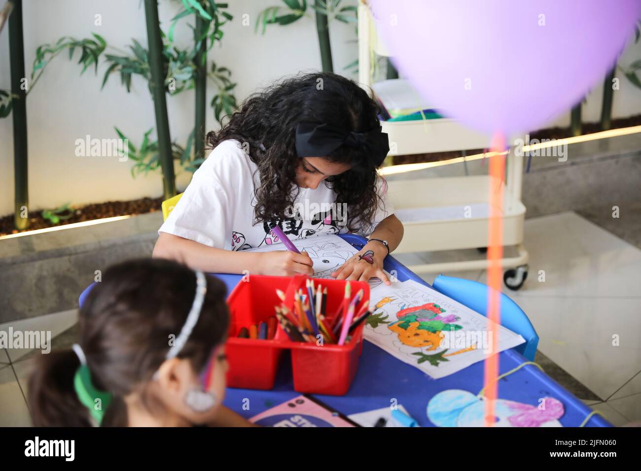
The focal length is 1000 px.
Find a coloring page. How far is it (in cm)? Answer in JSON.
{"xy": [430, 328], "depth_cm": 163.2}
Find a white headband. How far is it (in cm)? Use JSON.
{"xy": [190, 316], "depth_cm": 123.6}
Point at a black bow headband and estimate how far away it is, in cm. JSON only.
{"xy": [338, 138], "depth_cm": 175.5}
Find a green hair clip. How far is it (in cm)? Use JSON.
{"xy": [89, 389], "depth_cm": 125.9}
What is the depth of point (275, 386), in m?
1.490
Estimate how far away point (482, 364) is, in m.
1.530
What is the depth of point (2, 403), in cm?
233.6
